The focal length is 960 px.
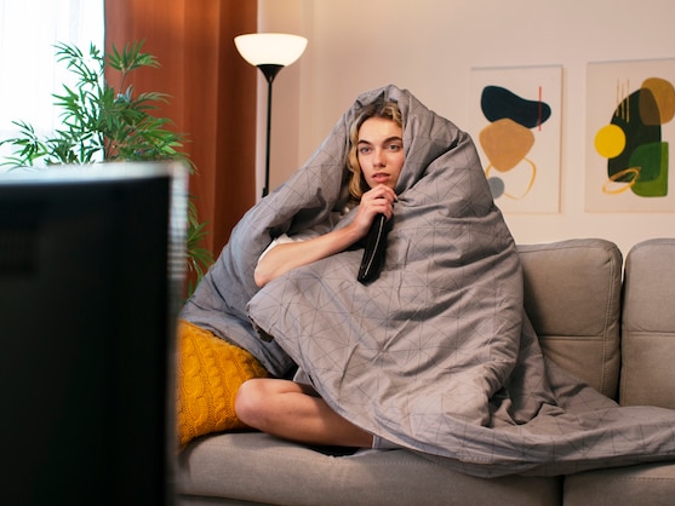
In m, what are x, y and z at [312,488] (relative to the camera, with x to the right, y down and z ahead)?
(-0.05, 0.49, 1.99)

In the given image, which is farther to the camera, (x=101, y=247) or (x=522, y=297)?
(x=522, y=297)

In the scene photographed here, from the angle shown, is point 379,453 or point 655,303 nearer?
point 379,453

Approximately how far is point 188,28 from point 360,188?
6.22 feet

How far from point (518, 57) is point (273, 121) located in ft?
4.16

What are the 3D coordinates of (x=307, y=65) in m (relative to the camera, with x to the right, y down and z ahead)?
(-0.16, -0.97, 4.98)

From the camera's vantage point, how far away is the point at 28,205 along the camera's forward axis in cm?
46

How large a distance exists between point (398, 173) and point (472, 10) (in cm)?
248

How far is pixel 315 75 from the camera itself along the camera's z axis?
196 inches

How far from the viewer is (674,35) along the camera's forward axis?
4491 millimetres

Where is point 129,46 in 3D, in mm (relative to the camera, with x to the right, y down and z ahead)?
(-812, -805, 3740)

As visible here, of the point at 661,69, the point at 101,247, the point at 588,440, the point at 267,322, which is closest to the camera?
the point at 101,247

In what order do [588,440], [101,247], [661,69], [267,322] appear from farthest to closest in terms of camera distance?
1. [661,69]
2. [267,322]
3. [588,440]
4. [101,247]

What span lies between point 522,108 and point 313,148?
3.57ft

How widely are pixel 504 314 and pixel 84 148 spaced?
157cm

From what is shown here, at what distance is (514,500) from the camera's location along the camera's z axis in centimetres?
189

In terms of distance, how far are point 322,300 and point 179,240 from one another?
1806 mm

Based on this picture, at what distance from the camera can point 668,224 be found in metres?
4.46

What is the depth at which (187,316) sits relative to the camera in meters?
2.58

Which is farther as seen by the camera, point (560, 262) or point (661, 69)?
point (661, 69)

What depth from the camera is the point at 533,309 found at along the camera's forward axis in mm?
2439

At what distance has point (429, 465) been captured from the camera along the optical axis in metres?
1.94

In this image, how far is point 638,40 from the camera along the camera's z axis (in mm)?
4536
